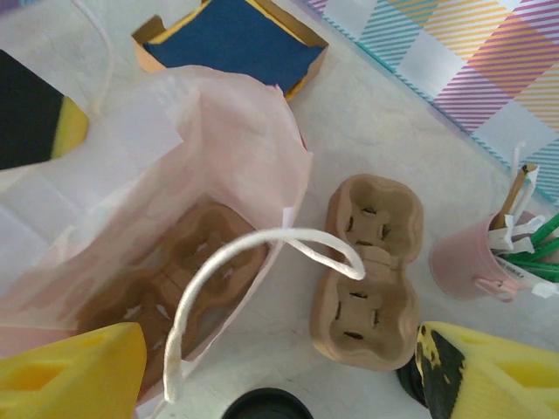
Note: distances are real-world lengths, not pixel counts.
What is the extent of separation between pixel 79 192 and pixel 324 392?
343mm

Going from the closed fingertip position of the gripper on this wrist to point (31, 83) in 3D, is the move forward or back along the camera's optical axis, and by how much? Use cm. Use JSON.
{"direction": "forward", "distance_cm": 7.0}

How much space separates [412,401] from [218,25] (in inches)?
23.31

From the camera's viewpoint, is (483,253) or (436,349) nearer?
(436,349)

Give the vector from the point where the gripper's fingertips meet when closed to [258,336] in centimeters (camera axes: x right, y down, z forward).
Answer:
(-2.1, 11.6, 31.9)

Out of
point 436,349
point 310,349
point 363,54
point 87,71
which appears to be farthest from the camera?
point 363,54

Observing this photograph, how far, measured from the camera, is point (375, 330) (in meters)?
0.389

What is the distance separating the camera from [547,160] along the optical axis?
539 millimetres

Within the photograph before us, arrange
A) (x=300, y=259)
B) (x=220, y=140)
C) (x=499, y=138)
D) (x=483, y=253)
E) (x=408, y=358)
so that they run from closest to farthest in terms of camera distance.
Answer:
1. (x=220, y=140)
2. (x=408, y=358)
3. (x=483, y=253)
4. (x=300, y=259)
5. (x=499, y=138)

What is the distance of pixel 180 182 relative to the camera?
320 millimetres

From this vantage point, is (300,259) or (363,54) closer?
(300,259)

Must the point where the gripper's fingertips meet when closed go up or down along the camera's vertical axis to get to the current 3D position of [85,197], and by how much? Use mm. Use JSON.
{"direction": "up", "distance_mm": 43}

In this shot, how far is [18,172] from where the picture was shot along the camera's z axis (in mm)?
190

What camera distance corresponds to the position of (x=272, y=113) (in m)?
0.247

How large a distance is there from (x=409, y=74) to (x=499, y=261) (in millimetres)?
379

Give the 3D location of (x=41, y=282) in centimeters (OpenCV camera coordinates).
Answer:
(-15.9, 4.9, 23.1)

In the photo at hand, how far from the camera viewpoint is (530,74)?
18.88 inches

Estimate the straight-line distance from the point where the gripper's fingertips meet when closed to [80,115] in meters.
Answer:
0.176

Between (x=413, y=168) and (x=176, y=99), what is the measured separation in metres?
0.412

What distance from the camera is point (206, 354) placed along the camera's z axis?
39.6 centimetres

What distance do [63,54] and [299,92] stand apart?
1.187ft

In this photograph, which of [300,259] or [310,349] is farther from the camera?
[300,259]

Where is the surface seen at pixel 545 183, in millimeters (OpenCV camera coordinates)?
(449, -45, 565)

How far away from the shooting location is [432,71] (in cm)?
57.3

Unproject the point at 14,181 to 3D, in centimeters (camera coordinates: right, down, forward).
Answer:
(-14.6, -1.7, 19.0)

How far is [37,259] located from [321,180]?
1.214ft

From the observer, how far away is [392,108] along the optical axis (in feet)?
1.886
